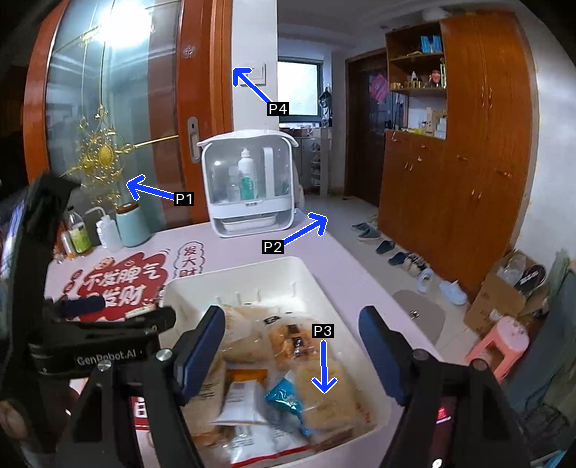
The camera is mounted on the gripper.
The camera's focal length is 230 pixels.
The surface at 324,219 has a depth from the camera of 2581 millimeters.
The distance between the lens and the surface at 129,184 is 673 millimeters.
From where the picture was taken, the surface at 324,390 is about 203 millimeters away.
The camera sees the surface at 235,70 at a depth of 597 millimeters.
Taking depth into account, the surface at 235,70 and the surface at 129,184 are 547 millimeters apart.
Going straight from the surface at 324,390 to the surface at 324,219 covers 2433 millimeters.
